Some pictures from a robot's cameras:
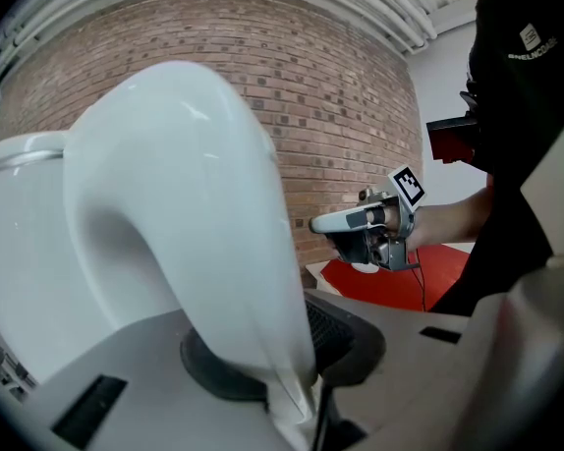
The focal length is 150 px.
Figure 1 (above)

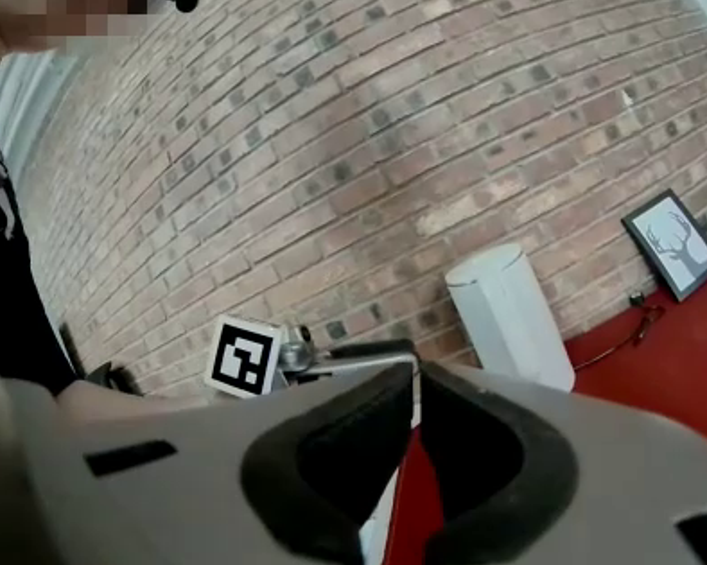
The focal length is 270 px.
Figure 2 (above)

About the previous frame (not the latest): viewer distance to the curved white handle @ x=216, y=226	4.8 cm
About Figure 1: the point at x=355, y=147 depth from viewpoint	71.2 cm
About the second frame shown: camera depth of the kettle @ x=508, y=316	33.8 cm
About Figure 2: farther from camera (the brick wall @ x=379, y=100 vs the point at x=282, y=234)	the point at x=282, y=234
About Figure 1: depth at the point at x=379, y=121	73.7 cm
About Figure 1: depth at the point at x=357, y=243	22.8 cm
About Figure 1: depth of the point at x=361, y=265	70.3 cm
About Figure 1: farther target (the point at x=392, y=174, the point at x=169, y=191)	the point at x=392, y=174
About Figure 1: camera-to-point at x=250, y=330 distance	5.4 cm
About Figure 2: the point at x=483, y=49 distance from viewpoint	37.2 cm
